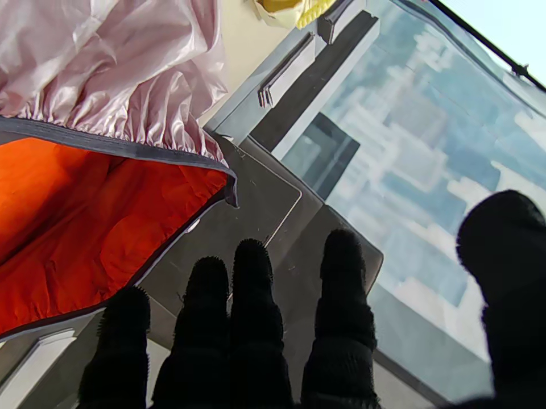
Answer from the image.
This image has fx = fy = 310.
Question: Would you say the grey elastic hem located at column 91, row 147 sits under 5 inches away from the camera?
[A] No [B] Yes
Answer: A

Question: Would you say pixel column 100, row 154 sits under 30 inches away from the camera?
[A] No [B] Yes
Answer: B

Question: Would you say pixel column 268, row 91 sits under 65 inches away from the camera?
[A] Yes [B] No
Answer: A

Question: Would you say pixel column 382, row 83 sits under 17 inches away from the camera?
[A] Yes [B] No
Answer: B

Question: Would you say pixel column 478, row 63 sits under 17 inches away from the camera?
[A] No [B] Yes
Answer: A

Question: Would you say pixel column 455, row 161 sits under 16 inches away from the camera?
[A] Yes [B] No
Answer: B

